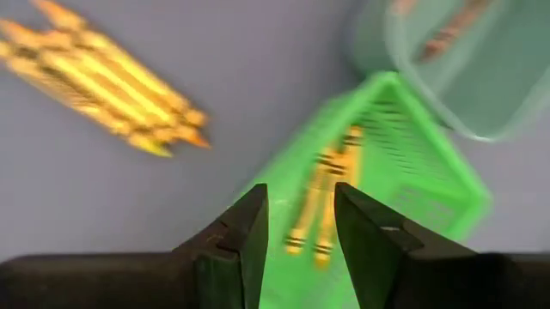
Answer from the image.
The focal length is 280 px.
how far in front of the tool tip is the green tray @ [404, 172], along the approach
Reply in plain English.
Answer:
88 millimeters in the pointing direction.
How far do I need to slide sideways to line up with the green tray @ [404, 172]? Reply in plain English.
Answer:
82 millimeters right or so.
